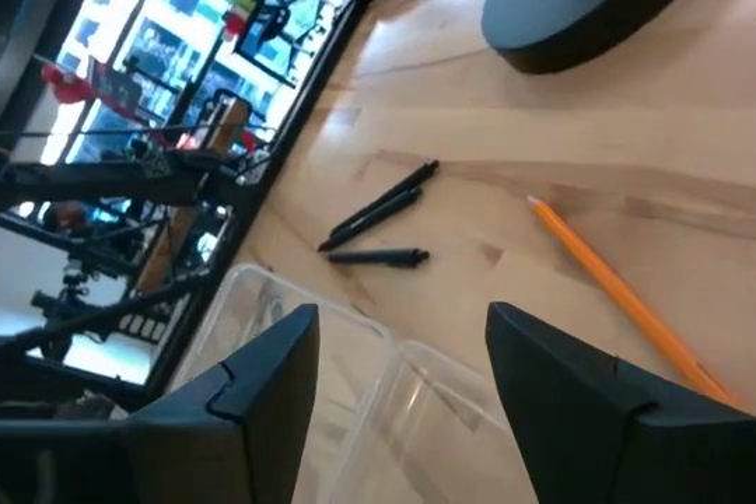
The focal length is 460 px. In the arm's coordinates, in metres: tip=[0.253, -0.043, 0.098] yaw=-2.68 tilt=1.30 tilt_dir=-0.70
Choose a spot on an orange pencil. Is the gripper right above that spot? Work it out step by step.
Orange pencil: at (675, 350)
Where the gripper would land: (661, 428)
Offset right in the picture ~ 0.016 m
Offset up in the picture ~ 0.022 m
Picture right, in the arm's axes = (cos(yaw), sin(yaw)) = (cos(-2.68), sin(-2.68)) = (-0.895, -0.445)
Picture up, in the arm's axes = (-sin(yaw), cos(yaw)) = (0.445, -0.895)
Move = offset right * picture right + offset up * picture up = 0.016 * (-0.895, -0.445) + 0.022 * (0.445, -0.895) = (-0.005, -0.027) m
New position = tip + move = (0.253, -0.043) + (-0.005, -0.027) = (0.248, -0.070) m
Length of the move = sqrt((-0.005)**2 + (-0.027)**2) = 0.027 m
Lined up (within 0.02 m)? 0.027 >= 0.02, so no
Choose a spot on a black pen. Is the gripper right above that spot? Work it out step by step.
Black pen: at (408, 196)
Where the gripper would land: (661, 428)
Offset right in the picture ~ -0.104 m
Offset up in the picture ~ 0.206 m
Picture right, in the arm's axes = (cos(yaw), sin(yaw)) = (cos(-2.68), sin(-2.68)) = (-0.895, -0.445)
Picture up, in the arm's axes = (-sin(yaw), cos(yaw)) = (0.445, -0.895)
Move = offset right * picture right + offset up * picture up = -0.104 * (-0.895, -0.445) + 0.206 * (0.445, -0.895) = (0.185, -0.138) m
New position = tip + move = (0.253, -0.043) + (0.185, -0.138) = (0.438, -0.181) m
Length of the move = sqrt(0.185**2 + (-0.138)**2) = 0.231 m
Lined up (within 0.02 m)? 0.231 >= 0.02, so no
